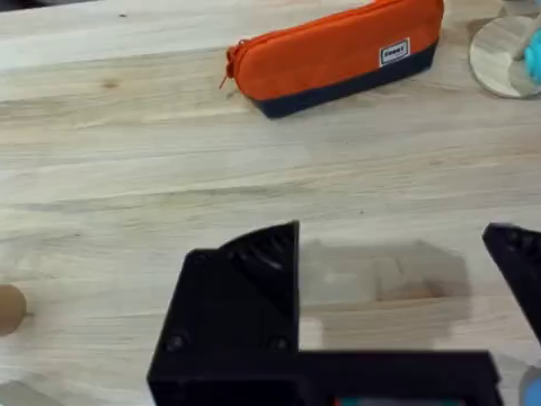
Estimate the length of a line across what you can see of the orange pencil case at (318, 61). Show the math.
True size: about 23.0 cm
Edge pixels: (238, 85), (440, 25)
Size in pixels = sqrt((440 - 238)^2 + (85 - 25)^2) = 211 px
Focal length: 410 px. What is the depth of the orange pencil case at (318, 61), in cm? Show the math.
Distance from the camera = focal length * true size / size in pixels = 410 * 23.0 / 211 = 44.7 cm
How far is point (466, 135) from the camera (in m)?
0.47
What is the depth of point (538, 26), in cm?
40.2
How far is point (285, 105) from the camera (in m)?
0.48
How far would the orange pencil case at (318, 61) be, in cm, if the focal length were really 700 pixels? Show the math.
Distance from the camera = focal length * true size / size in pixels = 700 * 23.0 / 211 = 76.3 cm
